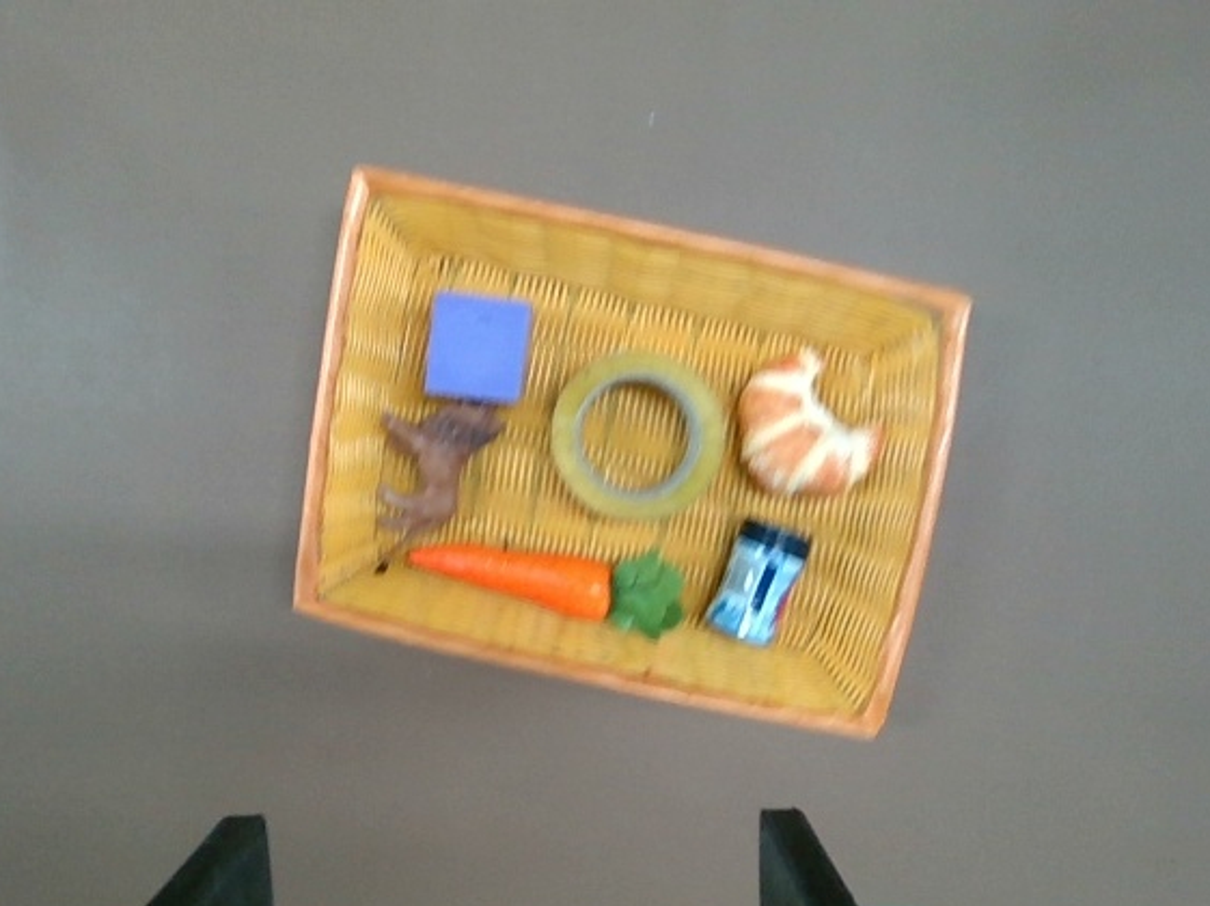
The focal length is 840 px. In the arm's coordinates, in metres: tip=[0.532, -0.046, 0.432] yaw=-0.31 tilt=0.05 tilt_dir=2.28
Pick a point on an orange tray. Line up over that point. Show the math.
Orange tray: at (341, 410)
Spot straight below the gripper: (578, 551)
Error right in the image ≈ -0.148 m
Error up in the image ≈ 0.098 m
Image right, in the arm's axes = (cos(yaw), sin(yaw)) = (cos(-0.31), sin(-0.31)) = (0.952, -0.305)
Image up, in the arm's axes = (-sin(yaw), cos(yaw)) = (0.305, 0.952)
Move = error right × image right + error up × image up = -0.148 × (0.952, -0.305) + 0.098 × (0.305, 0.952) = (-0.111, 0.138) m
New position = tip + move = (0.532, -0.046) + (-0.111, 0.138) = (0.421, 0.092) m
Length of the move = √((-0.111)² + 0.138²) = 0.177 m
Lined up to begin with (within 0.02 m)? 0.177 ≥ 0.02, so no
